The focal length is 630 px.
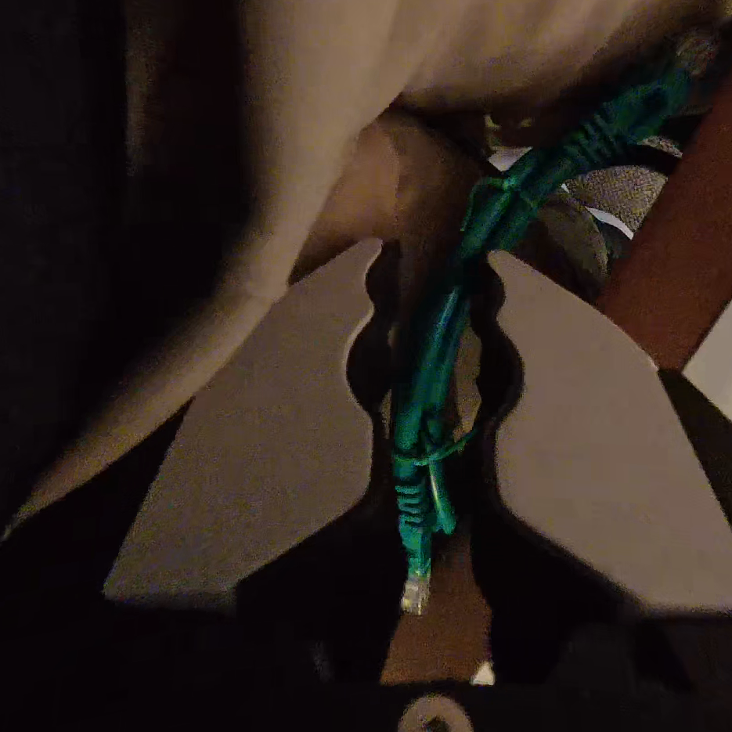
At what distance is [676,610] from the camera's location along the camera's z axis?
0.062 metres

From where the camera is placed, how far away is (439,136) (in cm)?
12.9

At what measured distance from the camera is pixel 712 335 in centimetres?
11.2

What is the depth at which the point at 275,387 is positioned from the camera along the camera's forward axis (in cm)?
9.1

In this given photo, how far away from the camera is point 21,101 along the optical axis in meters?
0.064

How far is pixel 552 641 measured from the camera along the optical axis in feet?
0.239

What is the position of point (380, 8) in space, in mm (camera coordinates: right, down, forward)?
(2, -40, 66)

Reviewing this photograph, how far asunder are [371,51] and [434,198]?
65 millimetres

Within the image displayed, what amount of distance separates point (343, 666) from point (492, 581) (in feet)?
0.253

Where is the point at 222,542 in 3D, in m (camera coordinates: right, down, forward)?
(-0.015, 0.018, 0.072)

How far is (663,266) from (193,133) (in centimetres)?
8.9

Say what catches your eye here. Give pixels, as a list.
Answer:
- bundled green ethernet cord (437, 366)

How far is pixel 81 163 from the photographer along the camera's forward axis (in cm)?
7.4

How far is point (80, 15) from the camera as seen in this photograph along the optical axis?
0.221 ft
